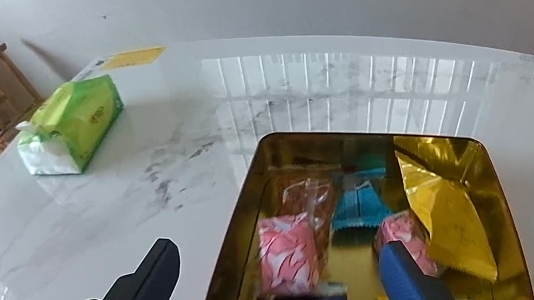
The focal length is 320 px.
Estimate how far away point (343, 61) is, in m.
0.43
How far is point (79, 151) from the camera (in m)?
0.31
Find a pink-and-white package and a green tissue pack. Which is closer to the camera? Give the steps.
Pink-and-white package: at (289, 261), depth ≈ 17.1 cm
Green tissue pack: at (61, 137), depth ≈ 29.3 cm
Compare the depths: 17.1 < 29.3
Answer: pink-and-white package
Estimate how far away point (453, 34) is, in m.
0.94
